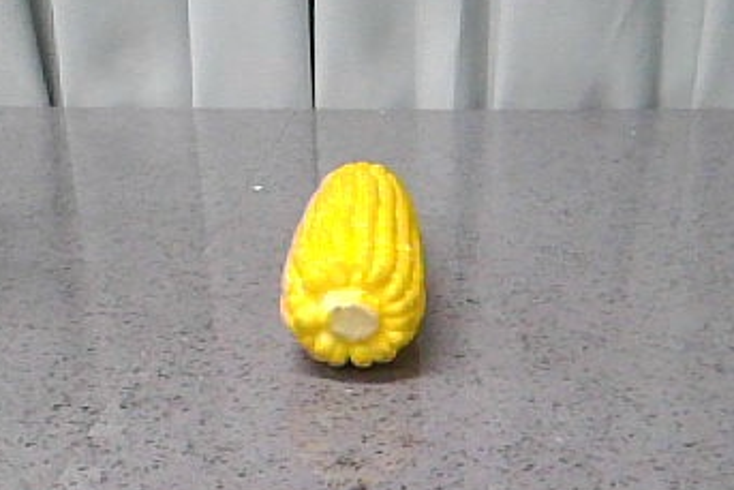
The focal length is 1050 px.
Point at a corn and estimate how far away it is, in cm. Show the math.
Location: (354, 262)
Edges: (283, 265), (424, 265)
Apparent span = 424 - 283 = 141 px
Physical span ≈ 5.0 cm
Depth = focal length × physical span / apparent span = 1050 × 5.0 / 141 = 37.2 cm
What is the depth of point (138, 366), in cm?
38.5
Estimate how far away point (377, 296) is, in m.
0.36
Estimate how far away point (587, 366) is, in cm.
37.5
